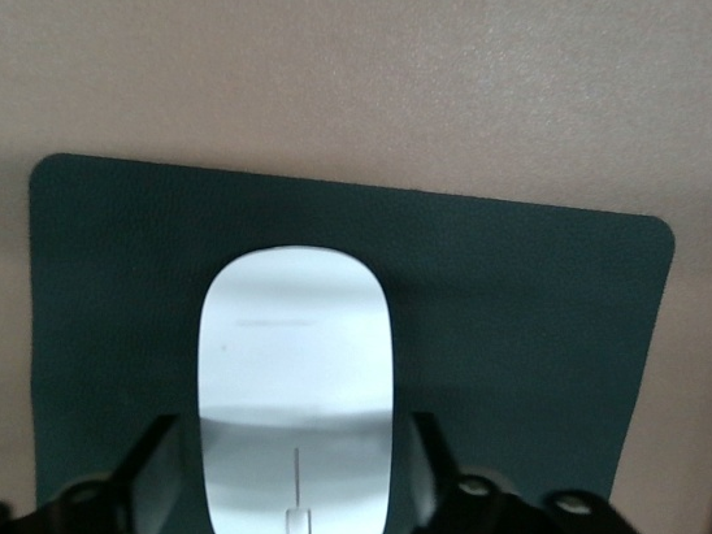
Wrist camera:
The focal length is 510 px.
Estimate the sideways and vertical offset of the mouse near <294, 334> from the gripper's line of sight.
Answer: left 0 mm, then up 35 mm
